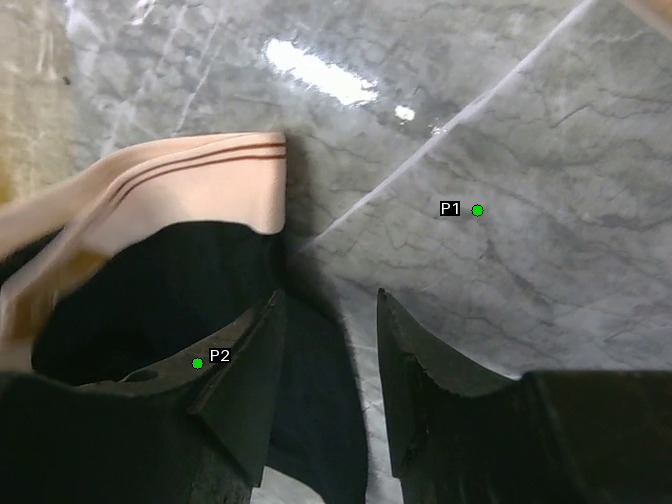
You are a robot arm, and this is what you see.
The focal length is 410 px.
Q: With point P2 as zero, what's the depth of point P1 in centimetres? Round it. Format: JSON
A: {"value_cm": 4}
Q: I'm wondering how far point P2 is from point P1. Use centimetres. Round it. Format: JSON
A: {"value_cm": 9}
